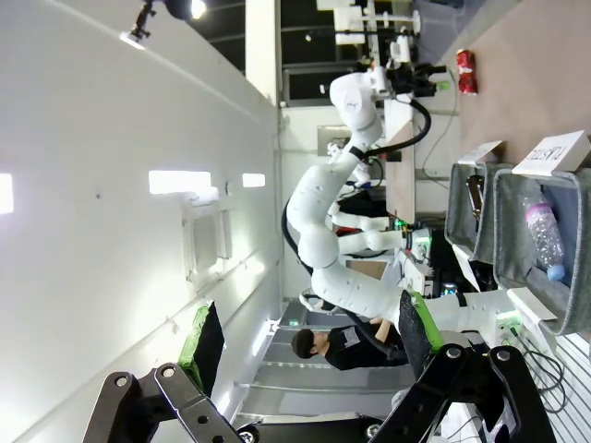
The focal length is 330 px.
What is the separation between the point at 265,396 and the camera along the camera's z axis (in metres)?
4.00

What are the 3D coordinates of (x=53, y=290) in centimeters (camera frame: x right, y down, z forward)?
(-122.2, 31.8, 136.2)

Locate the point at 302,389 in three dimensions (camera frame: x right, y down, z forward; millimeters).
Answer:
(89, 2170, 4156)

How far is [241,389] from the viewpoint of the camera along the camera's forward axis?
152.18 inches

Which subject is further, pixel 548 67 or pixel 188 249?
pixel 188 249

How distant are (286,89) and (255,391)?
519.1 centimetres

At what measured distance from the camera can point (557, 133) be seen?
1.480ft

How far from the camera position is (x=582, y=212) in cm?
30.0

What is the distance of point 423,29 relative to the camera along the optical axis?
374.1cm

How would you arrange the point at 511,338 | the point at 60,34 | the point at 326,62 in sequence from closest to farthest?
the point at 511,338 → the point at 60,34 → the point at 326,62

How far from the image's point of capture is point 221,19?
5.69 m

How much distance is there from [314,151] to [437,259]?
14.620 feet

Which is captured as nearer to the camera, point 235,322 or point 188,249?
point 188,249

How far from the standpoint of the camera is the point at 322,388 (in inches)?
163.71

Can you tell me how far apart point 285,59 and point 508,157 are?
20.511 feet

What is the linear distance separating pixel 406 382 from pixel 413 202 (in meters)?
3.29

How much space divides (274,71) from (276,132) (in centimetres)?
115.0

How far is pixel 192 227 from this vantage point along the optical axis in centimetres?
298.6

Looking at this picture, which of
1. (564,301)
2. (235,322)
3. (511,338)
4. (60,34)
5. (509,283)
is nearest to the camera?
(564,301)

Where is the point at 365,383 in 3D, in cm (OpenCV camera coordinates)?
(94.9, 213.9, 419.9)

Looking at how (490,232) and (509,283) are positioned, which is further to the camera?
(490,232)

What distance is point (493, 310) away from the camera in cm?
81.6

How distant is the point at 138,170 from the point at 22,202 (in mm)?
1022
